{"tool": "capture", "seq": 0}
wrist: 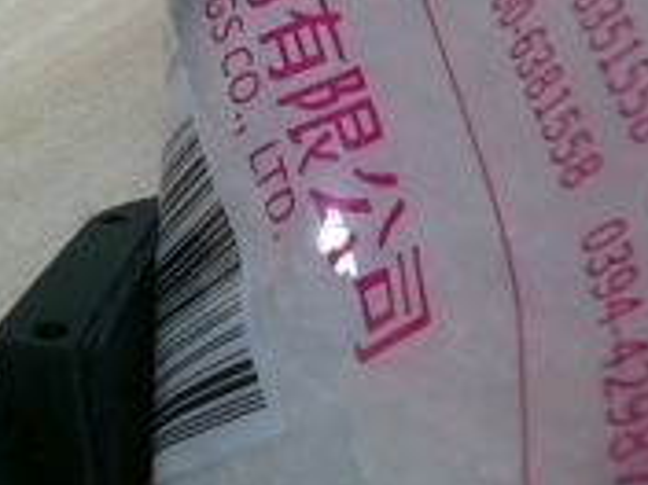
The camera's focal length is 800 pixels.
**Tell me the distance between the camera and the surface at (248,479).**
2.6 inches

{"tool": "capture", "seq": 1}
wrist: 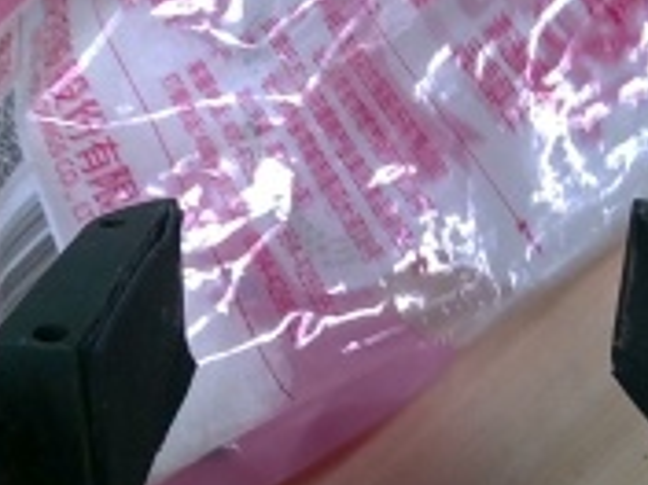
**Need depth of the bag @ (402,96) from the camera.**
5.6 inches

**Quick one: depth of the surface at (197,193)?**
5.7 inches

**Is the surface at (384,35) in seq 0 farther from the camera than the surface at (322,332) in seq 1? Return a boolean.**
false

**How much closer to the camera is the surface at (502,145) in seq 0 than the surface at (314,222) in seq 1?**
3.0 inches

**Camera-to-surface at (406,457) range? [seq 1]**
5.7 inches

